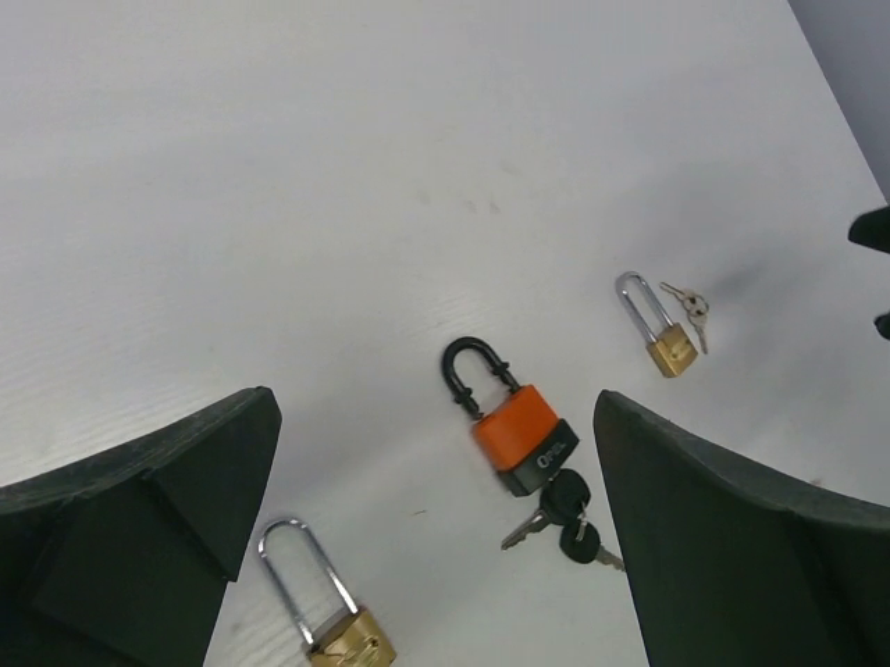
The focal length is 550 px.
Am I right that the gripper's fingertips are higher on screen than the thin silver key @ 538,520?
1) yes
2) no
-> 1) yes
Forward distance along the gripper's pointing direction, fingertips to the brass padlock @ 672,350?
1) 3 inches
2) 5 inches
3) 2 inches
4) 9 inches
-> 2) 5 inches
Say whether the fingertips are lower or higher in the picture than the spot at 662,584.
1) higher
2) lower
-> 1) higher
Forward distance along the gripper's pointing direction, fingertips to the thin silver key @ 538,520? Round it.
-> 1 inch
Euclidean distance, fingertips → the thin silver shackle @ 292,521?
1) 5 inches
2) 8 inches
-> 1) 5 inches
